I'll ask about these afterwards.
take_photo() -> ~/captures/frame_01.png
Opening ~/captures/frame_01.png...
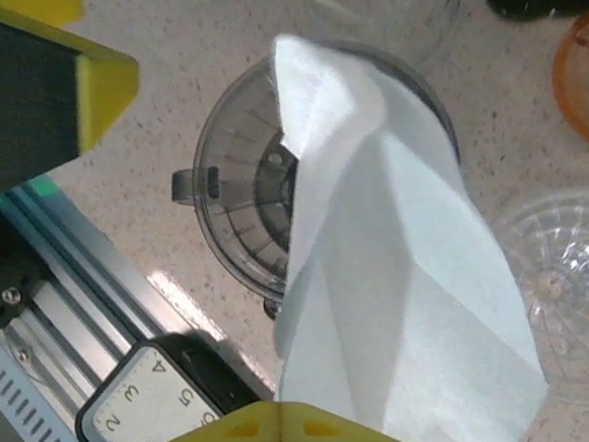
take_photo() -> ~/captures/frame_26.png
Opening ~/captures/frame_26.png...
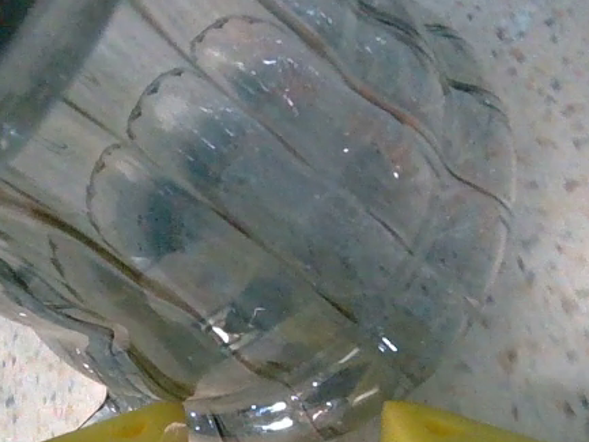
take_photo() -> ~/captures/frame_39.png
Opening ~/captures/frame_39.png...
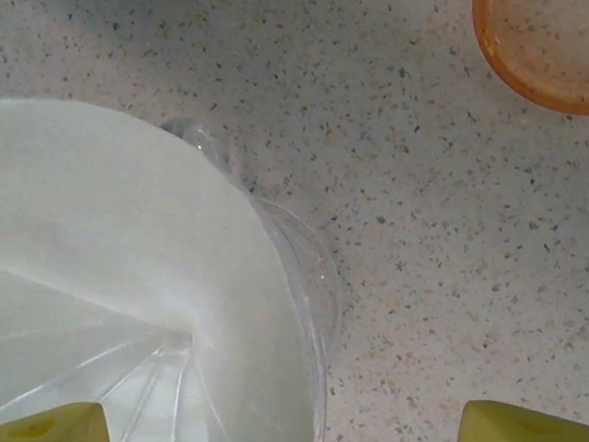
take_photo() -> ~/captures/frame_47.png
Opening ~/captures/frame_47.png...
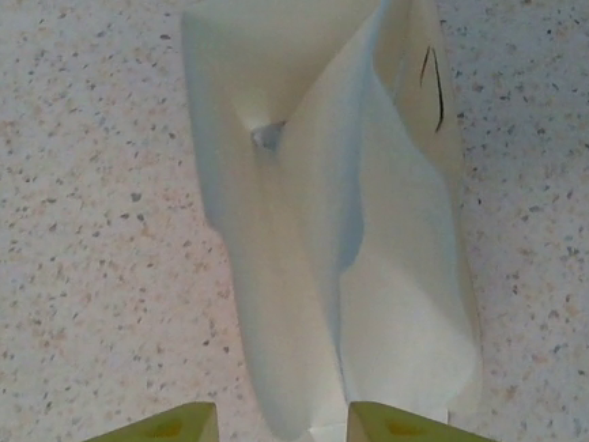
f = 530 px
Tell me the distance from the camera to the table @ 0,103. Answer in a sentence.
It's roughly 22.9 centimeters from the lens.

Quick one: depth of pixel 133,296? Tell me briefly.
Around 21.4 centimeters.

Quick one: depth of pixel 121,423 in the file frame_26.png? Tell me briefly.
Roughly 7.9 centimeters from the viewpoint.

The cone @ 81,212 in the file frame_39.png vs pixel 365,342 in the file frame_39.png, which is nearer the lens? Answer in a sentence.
The cone @ 81,212 in the file frame_39.png is closer to the camera.

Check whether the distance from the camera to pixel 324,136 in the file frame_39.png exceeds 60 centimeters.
no

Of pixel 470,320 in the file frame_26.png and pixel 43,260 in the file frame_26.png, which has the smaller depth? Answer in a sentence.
The nearer one is pixel 43,260 in the file frame_26.png.

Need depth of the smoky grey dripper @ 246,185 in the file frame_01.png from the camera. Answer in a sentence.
The smoky grey dripper @ 246,185 in the file frame_01.png sits about 23.3 centimeters away.

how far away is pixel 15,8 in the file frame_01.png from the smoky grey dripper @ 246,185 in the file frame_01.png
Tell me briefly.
13.9 centimeters

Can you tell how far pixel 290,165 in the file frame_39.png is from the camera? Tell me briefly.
Approximately 27.1 centimeters.

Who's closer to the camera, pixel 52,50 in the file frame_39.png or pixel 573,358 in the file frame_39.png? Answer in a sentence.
That would be pixel 573,358 in the file frame_39.png.

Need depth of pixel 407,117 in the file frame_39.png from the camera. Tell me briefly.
Looks like 26.7 centimeters.

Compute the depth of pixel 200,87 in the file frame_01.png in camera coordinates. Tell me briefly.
Close to 41.7 centimeters.

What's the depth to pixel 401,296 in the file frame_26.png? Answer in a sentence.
That's 10.6 centimeters.

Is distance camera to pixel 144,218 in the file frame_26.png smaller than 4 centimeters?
no

